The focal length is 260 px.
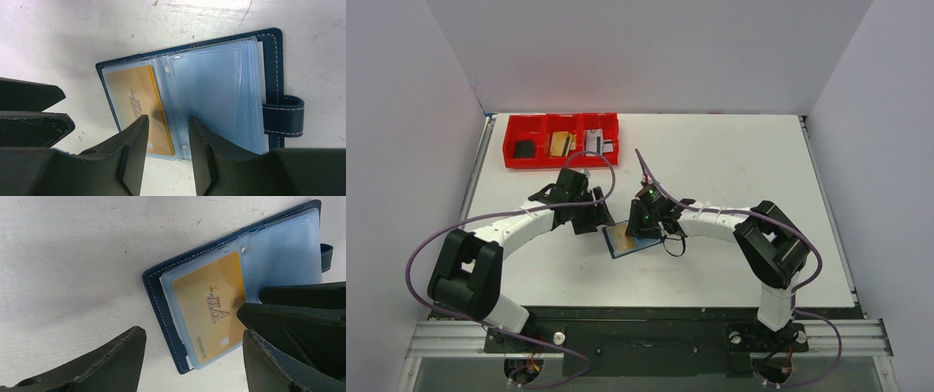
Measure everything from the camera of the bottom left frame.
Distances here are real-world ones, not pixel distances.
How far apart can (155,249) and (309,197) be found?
137mm

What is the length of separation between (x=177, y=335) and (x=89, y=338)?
65 millimetres

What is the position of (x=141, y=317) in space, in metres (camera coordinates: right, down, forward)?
(-0.022, 0.017, 0.193)

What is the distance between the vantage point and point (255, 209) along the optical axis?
193 mm

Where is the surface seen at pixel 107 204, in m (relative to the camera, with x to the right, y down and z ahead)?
(-0.036, -0.050, 0.154)

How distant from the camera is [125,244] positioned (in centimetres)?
16.7

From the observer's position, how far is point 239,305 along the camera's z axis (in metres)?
0.213

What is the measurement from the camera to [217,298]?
0.659ft

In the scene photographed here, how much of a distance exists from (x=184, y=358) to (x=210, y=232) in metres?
0.104

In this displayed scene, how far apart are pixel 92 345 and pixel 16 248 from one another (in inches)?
2.98

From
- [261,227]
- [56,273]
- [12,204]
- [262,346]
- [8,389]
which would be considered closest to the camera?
[8,389]

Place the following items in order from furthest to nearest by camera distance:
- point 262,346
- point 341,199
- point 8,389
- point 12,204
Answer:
point 341,199
point 12,204
point 262,346
point 8,389

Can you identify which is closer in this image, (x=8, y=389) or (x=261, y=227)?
(x=8, y=389)

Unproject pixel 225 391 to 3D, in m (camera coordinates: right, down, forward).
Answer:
(0.056, 0.102, 0.270)

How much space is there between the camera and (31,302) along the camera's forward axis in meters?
0.161

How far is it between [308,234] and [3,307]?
0.727 ft

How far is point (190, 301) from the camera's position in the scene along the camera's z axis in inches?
7.59

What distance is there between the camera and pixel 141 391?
0.224m

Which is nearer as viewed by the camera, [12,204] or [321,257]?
[12,204]

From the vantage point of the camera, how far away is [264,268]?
0.693 ft

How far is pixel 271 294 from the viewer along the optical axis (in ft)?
0.704

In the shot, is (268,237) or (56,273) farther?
(268,237)

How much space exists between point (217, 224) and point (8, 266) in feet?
0.421
